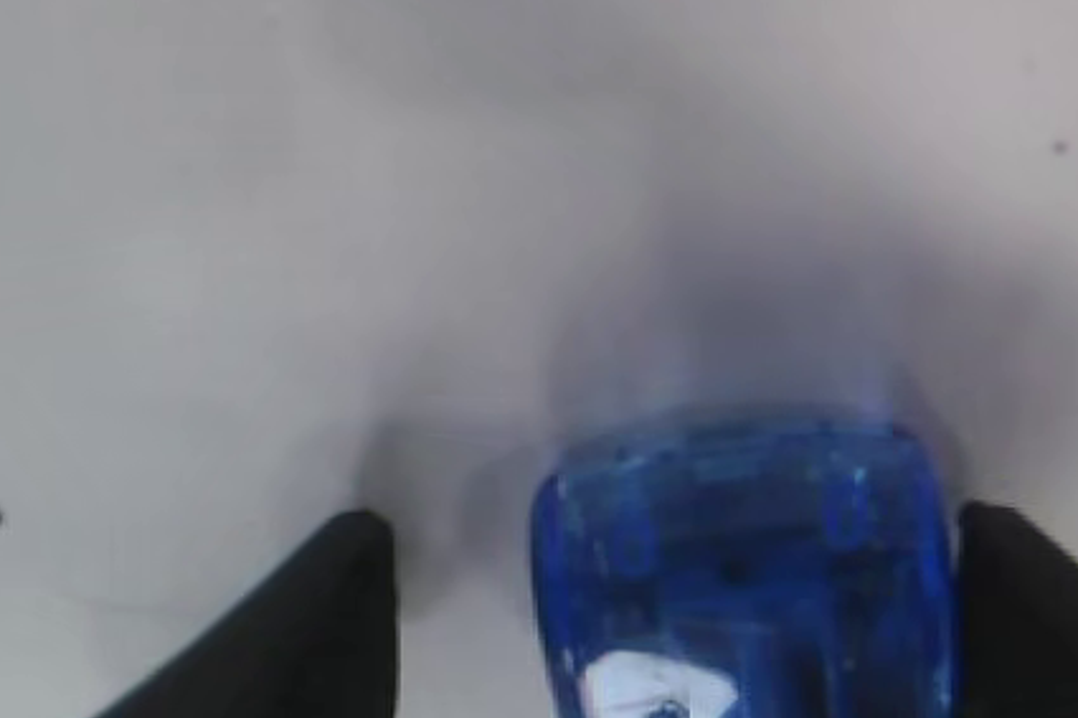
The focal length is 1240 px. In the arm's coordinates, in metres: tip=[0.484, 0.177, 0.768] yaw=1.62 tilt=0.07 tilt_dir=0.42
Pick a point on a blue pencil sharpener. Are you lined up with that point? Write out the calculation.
Blue pencil sharpener: pixel (744, 627)
Spot straight below the gripper: (675, 600)
Gap right in the image ≈ 0.005 m
Gap up in the image ≈ 0.007 m, ignoring height (the point only appears below the landing spot because of the viewpoint)
Image right, in the arm's axes = (cos(yaw), sin(yaw)) = (cos(1.62), sin(1.62)) = (-0.049, 0.999)
Image up, in the arm's axes = (-sin(yaw), cos(yaw)) = (-0.999, -0.049)
Move = gap right · image right + gap up · image up = 0.005 · (-0.049, 0.999) + 0.007 · (-0.999, -0.049) = (-0.007, 0.005) m
Target = tip + move = (0.484, 0.177) + (-0.007, 0.005) = (0.477, 0.182) m
Length of the move = √((-0.007)² + 0.005²) = 0.009 m
Lined up (within 0.02 m)? 0.009 < 0.02, so yes
